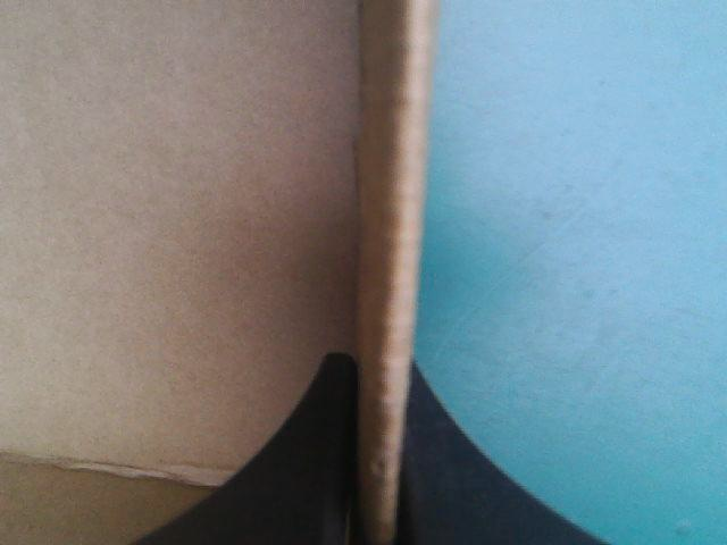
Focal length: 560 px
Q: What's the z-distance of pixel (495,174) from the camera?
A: 0.171 m
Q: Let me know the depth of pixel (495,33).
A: 0.164 m
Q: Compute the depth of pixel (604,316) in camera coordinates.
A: 0.177 m
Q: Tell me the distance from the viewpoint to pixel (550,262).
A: 0.175 m
